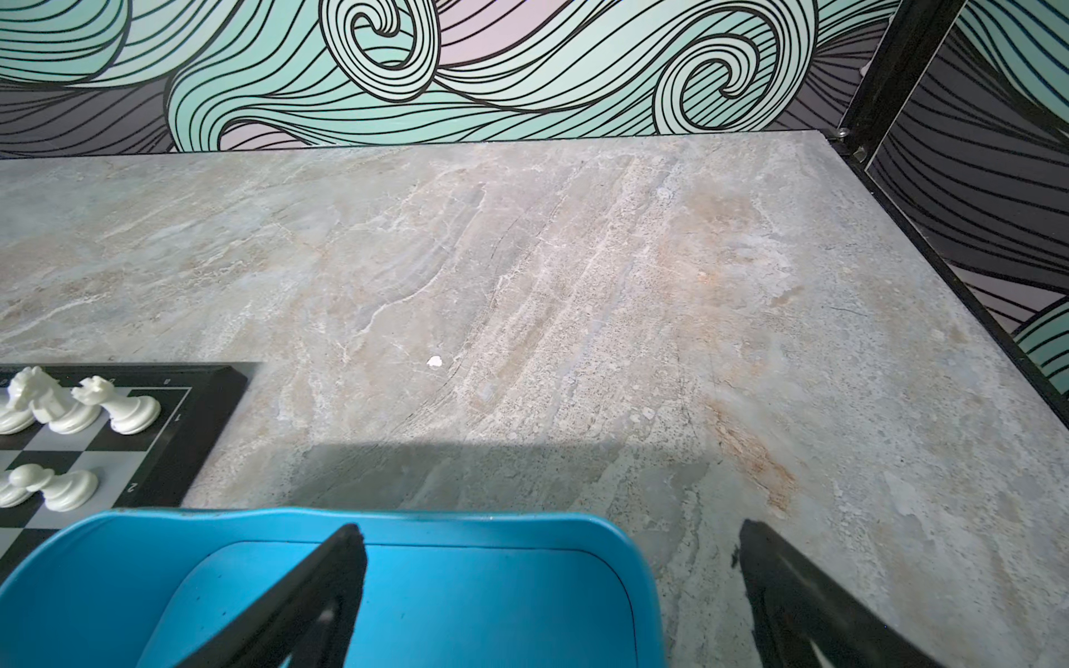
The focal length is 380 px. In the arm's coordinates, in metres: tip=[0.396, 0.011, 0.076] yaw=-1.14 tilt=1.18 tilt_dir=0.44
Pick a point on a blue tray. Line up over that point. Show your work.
Blue tray: pixel (484, 590)
Spot straight below the gripper: (550, 590)
Error right in the image ≈ -0.026 m
Error up in the image ≈ 0.001 m
Image right, in the arm's axes = (cos(yaw), sin(yaw)) = (cos(-1.14), sin(-1.14)) = (0.418, -0.909)
Image up, in the arm's axes = (-sin(yaw), cos(yaw)) = (0.909, 0.418)
Move = error right × image right + error up × image up = -0.026 × (0.418, -0.909) + 0.001 × (0.909, 0.418) = (-0.010, 0.024) m
Target = tip + move = (0.396, 0.011) + (-0.010, 0.024) = (0.386, 0.035) m
Distance to move = √((-0.010)² + 0.024²) = 0.026 m
Lined up already (within 0.02 m)? 0.026 ≥ 0.02, so no
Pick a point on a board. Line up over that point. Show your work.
Board: pixel (146, 467)
Spot straight below the gripper: (550, 590)
Error right in the image ≈ -0.184 m
Error up in the image ≈ 0.046 m
Image right, in the arm's axes = (cos(yaw), sin(yaw)) = (cos(-1.14), sin(-1.14)) = (0.418, -0.909)
Image up, in the arm's axes = (-sin(yaw), cos(yaw)) = (0.909, 0.418)
Move = error right × image right + error up × image up = -0.184 × (0.418, -0.909) + 0.046 × (0.909, 0.418) = (-0.035, 0.186) m
Target = tip + move = (0.396, 0.011) + (-0.035, 0.186) = (0.361, 0.197) m
Distance to move = √((-0.035)² + 0.186²) = 0.189 m
Lined up already (within 0.02 m)? 0.189 ≥ 0.02, so no
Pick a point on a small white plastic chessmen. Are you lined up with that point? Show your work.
Small white plastic chessmen: pixel (135, 411)
Spot straight below the gripper: (550, 590)
Error right in the image ≈ -0.198 m
Error up in the image ≈ 0.069 m
Image right, in the arm's axes = (cos(yaw), sin(yaw)) = (cos(-1.14), sin(-1.14)) = (0.418, -0.909)
Image up, in the arm's axes = (-sin(yaw), cos(yaw)) = (0.909, 0.418)
Move = error right × image right + error up × image up = -0.198 × (0.418, -0.909) + 0.069 × (0.909, 0.418) = (-0.020, 0.209) m
Target = tip + move = (0.396, 0.011) + (-0.020, 0.209) = (0.376, 0.220) m
Distance to move = √((-0.020)² + 0.209²) = 0.210 m
Lined up (within 0.02 m)? 0.210 ≥ 0.02, so no
